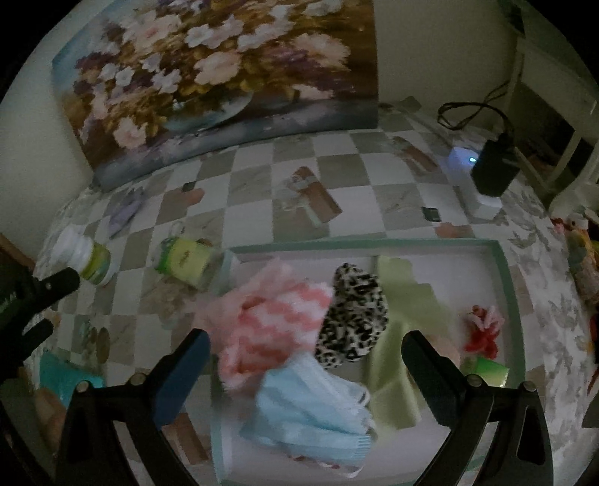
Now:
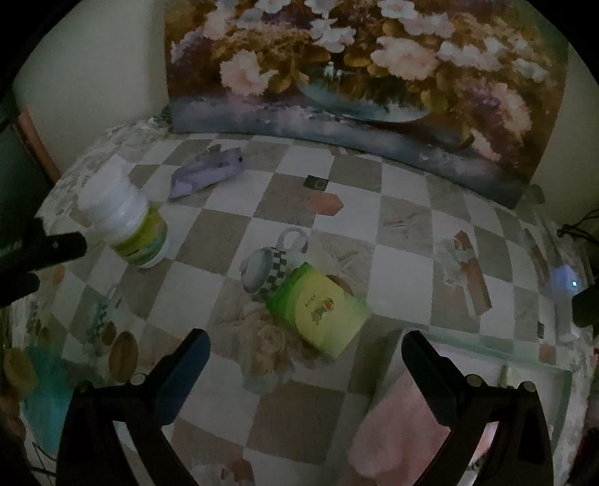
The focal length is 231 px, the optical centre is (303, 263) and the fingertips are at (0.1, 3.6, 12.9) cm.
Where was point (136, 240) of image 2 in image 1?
[91, 265]
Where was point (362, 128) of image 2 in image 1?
[214, 132]
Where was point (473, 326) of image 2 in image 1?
[321, 233]
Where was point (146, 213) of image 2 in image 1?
[92, 247]
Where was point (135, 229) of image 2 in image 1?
[89, 258]
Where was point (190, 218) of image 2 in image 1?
[123, 243]
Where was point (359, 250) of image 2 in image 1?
[215, 216]
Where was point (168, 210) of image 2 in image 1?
[111, 244]
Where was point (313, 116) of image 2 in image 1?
[181, 141]
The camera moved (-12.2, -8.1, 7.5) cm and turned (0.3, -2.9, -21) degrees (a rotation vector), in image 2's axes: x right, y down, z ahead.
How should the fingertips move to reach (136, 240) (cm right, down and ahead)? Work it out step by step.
In image 1: (91, 265)
Lens distortion: too large to triangulate
Estimated depth ~ 16.1 cm
Right of the camera ~ -14.4 cm
Down from the camera ~ -1.9 cm
Offset = (right, down, depth) - fingertips = (-14.4, -1.9, 16.1) - (0.1, 3.6, 12.9) = (-14.5, -5.5, 3.2) cm
Between the fingers? no
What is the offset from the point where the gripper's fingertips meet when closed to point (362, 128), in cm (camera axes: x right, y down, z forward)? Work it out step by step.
In image 1: (214, 132)
Lens distortion: too large to triangulate
Estimated depth ~ 25.6 cm
Right of the camera ~ 7.6 cm
Down from the camera ~ -17.6 cm
Offset = (right, down, depth) - fingertips = (7.6, -17.6, 25.6) - (0.1, 3.6, 12.9) = (7.5, -21.2, 12.7) cm
Between the fingers? no
